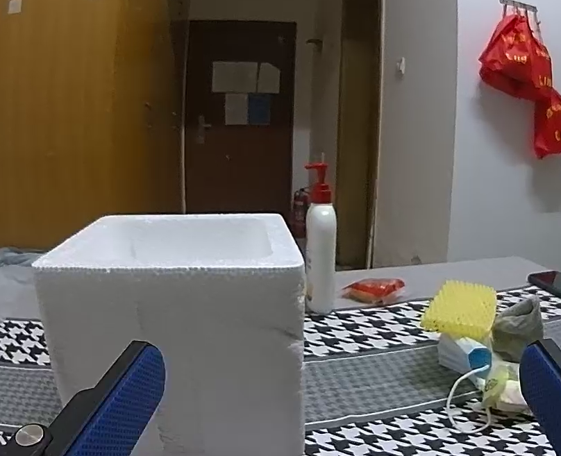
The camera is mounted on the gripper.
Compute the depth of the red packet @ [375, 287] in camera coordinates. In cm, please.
61.0 cm
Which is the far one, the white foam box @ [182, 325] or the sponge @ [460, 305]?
the sponge
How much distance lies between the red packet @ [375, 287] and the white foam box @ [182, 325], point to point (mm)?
406 mm
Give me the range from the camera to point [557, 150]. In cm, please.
148.2 cm
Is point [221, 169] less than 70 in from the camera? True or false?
false
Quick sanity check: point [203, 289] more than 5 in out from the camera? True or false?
true
